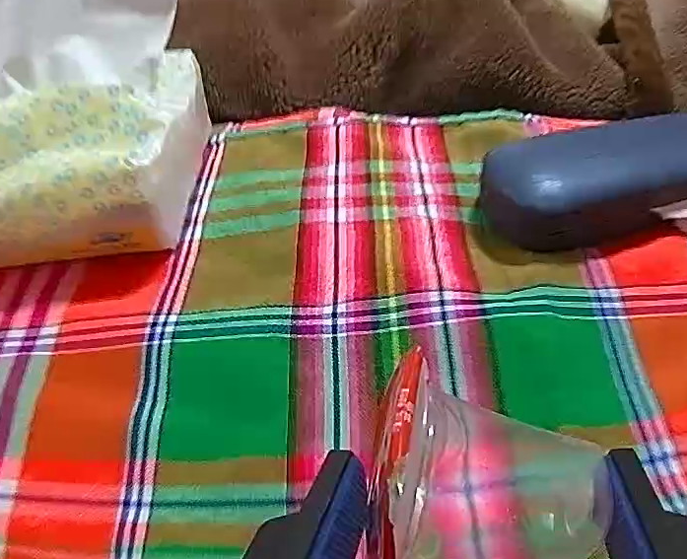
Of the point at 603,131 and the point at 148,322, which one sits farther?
the point at 603,131

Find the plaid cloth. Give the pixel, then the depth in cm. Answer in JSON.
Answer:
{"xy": [99, 405], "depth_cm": 18.7}

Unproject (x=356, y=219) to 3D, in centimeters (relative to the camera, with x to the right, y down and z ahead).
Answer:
(0.5, -2.3, 23.8)

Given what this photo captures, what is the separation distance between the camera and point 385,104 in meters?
0.383

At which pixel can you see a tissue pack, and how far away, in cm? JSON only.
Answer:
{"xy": [59, 149], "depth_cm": 21.8}

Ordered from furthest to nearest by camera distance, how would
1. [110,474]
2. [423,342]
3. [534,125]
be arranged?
[534,125] > [423,342] > [110,474]

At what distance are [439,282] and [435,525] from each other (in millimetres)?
120

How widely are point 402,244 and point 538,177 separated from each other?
57 millimetres

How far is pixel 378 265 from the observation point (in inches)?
8.63

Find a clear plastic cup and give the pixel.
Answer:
(493, 489)

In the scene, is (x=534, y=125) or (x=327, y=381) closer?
(x=327, y=381)

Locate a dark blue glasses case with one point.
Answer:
[621,183]

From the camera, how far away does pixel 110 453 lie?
175mm

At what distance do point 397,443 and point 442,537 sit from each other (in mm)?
19

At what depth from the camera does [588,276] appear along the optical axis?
0.208 meters

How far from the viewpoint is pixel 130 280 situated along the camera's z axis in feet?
0.749

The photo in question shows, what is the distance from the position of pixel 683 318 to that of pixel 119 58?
0.245m

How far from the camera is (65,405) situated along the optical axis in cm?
18.9

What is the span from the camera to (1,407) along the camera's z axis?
7.46 inches

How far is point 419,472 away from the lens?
0.101 metres

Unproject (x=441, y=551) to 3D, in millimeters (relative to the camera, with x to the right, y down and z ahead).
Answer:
(16, 49, 101)
